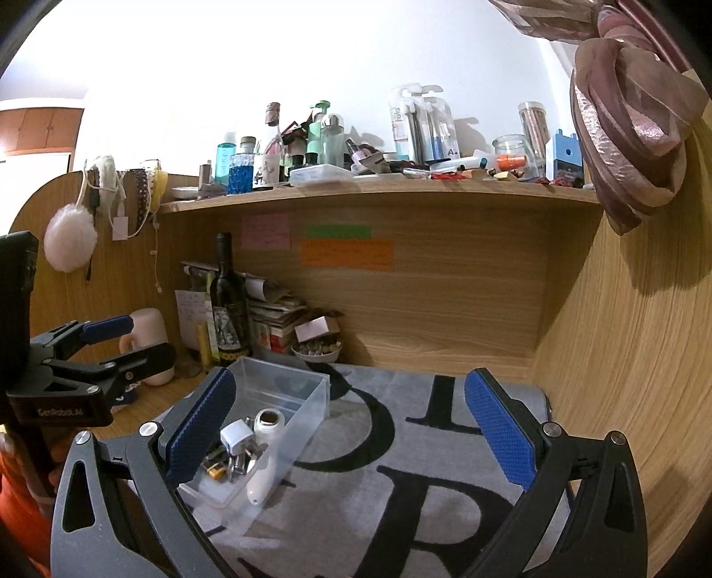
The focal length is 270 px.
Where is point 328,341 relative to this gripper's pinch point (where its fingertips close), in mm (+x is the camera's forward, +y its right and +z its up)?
(438, -44, -60)

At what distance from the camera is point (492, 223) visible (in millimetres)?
458

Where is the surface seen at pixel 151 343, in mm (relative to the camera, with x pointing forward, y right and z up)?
(428, -384, -93)

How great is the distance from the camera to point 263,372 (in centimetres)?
42.6

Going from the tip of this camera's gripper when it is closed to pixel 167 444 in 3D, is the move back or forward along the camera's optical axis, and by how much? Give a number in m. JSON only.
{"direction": "back", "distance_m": 0.070}

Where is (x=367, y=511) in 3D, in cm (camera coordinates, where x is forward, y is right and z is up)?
(23.4, 2.1, -23.8)

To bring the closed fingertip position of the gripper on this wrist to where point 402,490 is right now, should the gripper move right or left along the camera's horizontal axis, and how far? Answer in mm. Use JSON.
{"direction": "right", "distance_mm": 63}

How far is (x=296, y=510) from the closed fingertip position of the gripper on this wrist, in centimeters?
23.4

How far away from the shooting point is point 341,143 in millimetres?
430

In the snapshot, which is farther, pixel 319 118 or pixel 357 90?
pixel 357 90

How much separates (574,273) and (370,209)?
15.65 inches

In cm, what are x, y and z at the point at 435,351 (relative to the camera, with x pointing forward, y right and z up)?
(55.3, 18.4, -11.9)

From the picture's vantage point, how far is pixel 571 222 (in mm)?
319

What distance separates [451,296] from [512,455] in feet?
1.586

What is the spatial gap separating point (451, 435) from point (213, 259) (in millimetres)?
671

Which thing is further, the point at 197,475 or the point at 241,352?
the point at 241,352

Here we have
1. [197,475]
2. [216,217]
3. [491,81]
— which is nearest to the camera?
[197,475]

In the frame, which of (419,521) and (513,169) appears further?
(513,169)

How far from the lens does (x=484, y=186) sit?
0.876ft

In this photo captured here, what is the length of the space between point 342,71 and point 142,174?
1.646ft

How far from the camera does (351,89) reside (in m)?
0.499

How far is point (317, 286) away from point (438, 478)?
0.460 m

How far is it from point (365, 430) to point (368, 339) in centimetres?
24.9

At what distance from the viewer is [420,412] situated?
41.1cm

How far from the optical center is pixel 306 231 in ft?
1.952

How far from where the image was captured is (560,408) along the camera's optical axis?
297 millimetres

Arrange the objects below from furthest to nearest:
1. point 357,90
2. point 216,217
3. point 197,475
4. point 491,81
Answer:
point 216,217 > point 357,90 > point 491,81 > point 197,475
